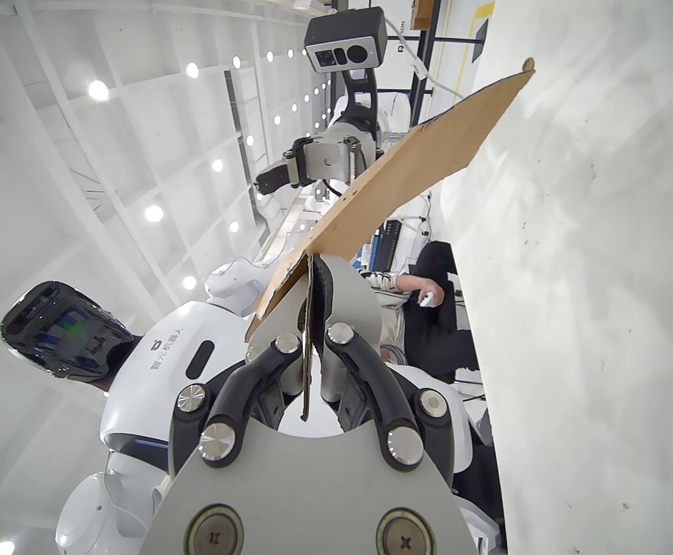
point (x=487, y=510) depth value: 460 mm
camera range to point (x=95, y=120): 2369 mm
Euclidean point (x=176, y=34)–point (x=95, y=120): 1553 mm
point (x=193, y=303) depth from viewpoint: 526 mm
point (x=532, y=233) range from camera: 244 mm
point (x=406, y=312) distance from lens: 1108 mm
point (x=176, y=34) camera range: 2879 mm
